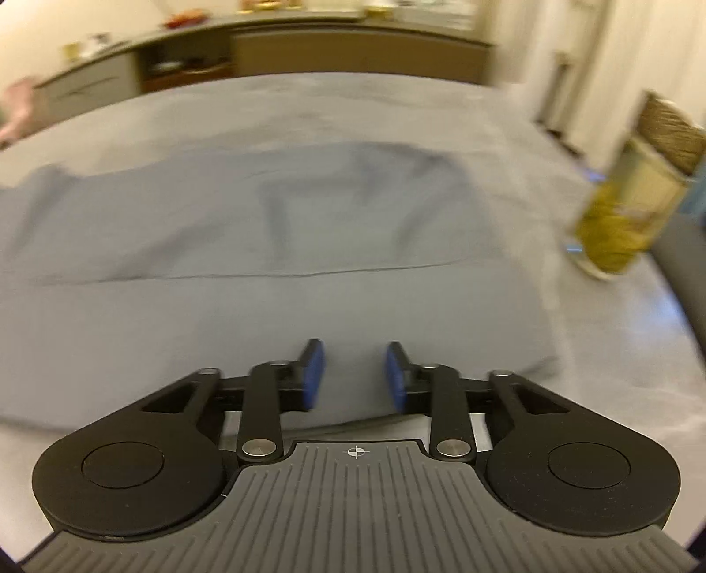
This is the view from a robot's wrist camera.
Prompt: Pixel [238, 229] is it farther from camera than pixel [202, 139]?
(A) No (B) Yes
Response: A

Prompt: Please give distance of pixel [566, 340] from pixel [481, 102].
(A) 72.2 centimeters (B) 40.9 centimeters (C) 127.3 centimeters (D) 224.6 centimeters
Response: B

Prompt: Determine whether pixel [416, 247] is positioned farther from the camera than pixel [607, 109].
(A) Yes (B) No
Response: B

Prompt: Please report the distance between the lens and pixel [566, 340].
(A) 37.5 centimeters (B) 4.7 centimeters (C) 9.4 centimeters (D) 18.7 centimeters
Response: D

